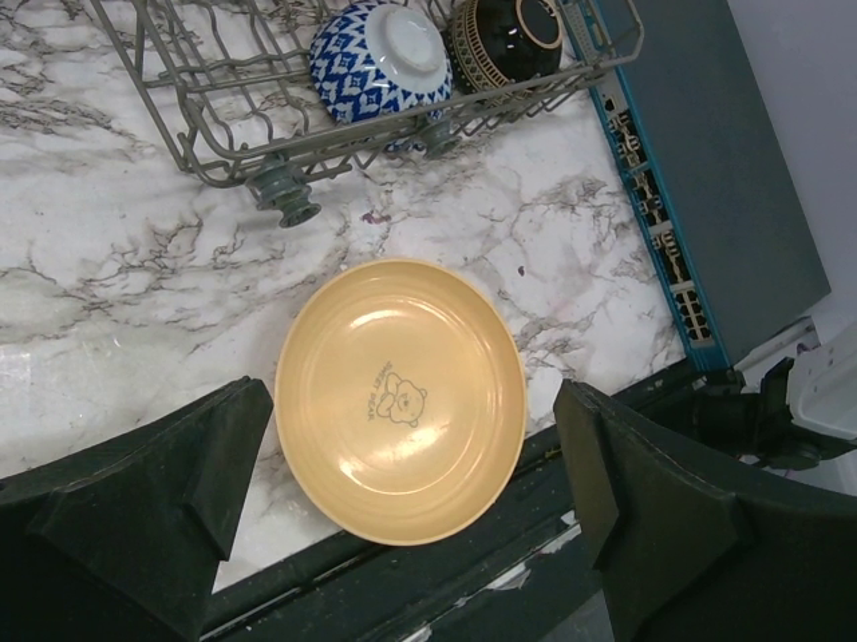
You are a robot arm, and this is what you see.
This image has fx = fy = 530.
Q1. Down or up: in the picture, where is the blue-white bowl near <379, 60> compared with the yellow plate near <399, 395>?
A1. up

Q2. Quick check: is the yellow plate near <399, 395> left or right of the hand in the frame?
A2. left

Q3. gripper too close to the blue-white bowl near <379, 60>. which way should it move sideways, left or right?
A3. right

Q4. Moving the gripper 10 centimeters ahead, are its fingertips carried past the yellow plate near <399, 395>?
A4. Nope

